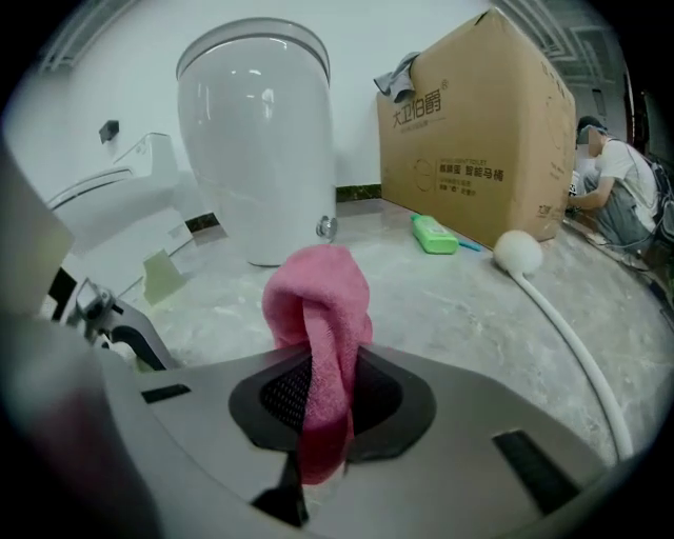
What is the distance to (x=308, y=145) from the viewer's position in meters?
0.239

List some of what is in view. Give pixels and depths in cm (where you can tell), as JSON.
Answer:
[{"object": "white toilet", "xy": [259, 138], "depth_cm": 18.8}, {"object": "cardboard box", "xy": [475, 126]}, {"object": "green bottle", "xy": [434, 234], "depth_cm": 32.9}]

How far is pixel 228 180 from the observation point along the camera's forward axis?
8.36 inches

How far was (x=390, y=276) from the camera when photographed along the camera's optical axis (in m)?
0.286

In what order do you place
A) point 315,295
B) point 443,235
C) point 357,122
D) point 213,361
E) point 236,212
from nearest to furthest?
point 315,295 → point 213,361 → point 236,212 → point 443,235 → point 357,122

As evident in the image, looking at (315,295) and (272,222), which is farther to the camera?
(272,222)

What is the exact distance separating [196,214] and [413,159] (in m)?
1.263

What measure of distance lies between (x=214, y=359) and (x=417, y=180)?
790 millimetres

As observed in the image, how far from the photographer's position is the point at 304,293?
0.310 ft

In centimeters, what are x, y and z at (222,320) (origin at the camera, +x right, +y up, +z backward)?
(-19.8, -9.2, -22.8)

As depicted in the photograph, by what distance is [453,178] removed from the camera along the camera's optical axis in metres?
0.385

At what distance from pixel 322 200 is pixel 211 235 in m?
0.754

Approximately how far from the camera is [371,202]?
86.0 centimetres

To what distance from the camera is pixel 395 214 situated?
632 mm

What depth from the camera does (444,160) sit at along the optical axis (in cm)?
39.0

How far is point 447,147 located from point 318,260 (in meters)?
0.564

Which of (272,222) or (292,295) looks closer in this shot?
(292,295)

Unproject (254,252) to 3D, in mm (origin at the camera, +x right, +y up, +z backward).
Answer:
(-190, 34, -332)
